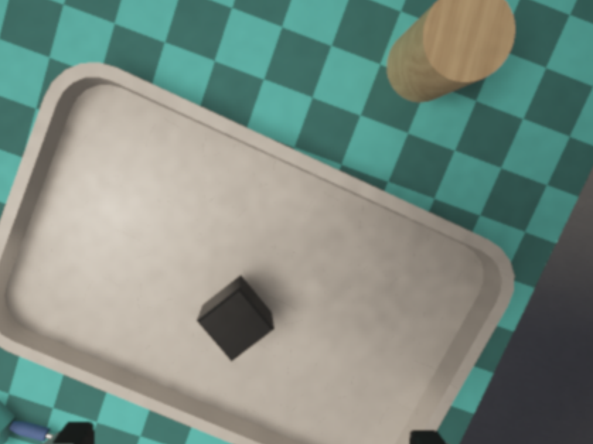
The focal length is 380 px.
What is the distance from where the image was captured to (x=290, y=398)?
24.0cm

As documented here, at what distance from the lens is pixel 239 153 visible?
220 millimetres

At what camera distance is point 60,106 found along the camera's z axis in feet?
0.633

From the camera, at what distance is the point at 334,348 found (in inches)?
9.46

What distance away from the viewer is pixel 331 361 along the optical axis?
241 mm

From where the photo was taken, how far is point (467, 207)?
0.244 meters

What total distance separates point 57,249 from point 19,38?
0.122 metres

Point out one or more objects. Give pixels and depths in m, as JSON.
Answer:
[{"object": "plug", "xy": [31, 430], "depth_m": 0.217}, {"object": "cylinder", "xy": [452, 44], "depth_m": 0.186}, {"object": "tray", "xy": [204, 218], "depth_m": 0.221}, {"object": "block", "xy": [235, 318], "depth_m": 0.199}]

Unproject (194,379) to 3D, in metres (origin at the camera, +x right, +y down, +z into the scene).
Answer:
(-0.066, 0.101, 0.231)

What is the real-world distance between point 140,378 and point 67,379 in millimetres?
49

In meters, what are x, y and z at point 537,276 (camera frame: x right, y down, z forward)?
(0.145, 0.034, 0.254)

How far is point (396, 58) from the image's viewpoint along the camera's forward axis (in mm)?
214

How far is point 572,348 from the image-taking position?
3.548 feet

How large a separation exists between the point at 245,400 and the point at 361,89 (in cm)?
20.3

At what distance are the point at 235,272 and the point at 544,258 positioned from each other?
0.619 feet
